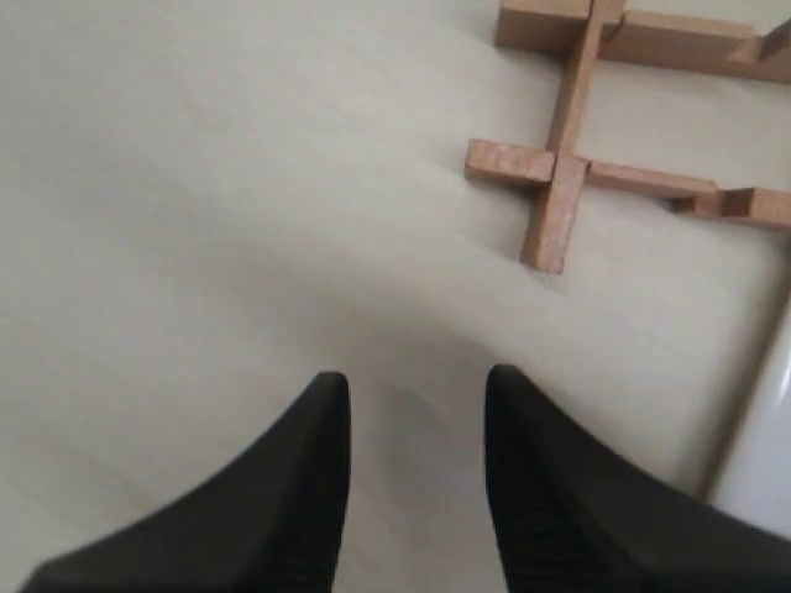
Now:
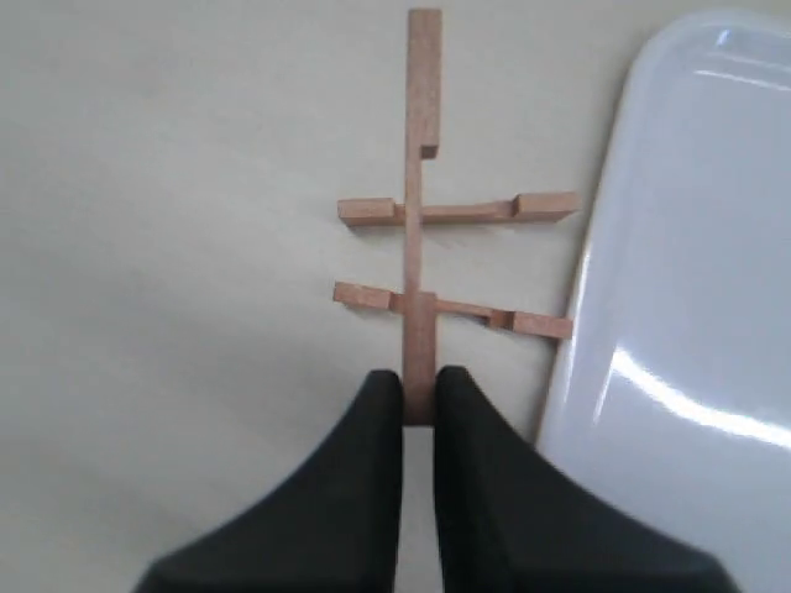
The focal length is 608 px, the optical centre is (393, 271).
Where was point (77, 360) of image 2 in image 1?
[120, 213]
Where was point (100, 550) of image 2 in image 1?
[143, 454]
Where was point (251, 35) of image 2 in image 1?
out of view
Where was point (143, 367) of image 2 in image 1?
[206, 233]
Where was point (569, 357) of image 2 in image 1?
out of view
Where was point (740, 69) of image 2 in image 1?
out of view
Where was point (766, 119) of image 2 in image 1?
out of view
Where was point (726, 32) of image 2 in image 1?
out of view
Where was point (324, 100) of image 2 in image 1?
out of view
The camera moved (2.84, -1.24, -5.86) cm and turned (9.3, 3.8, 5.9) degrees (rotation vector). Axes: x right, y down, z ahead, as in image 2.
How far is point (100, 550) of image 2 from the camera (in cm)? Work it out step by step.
Match in image 1: (143, 454)
Lens distortion: small
With the camera's turn undone = (143, 454) rotated by (-9.3, -3.8, -5.9) degrees = (102, 606)
Disparity in y = 606 − 550 = 56 px
Pixels from centre = 606 − 271 = 335 px
Depth = (focal length × move down − pixels from centre × move ahead) ÷ disparity = (608 × (-1.24) − 335 × (-5.86)) ÷ 56 = (-753.92 − (-1963.1)) ÷ 56 = 1209.18 ÷ 56 = 21.6 cm
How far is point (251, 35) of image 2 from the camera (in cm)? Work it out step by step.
Match in image 1: out of view, so can't triangulate
Depth ≈ 22.5 cm
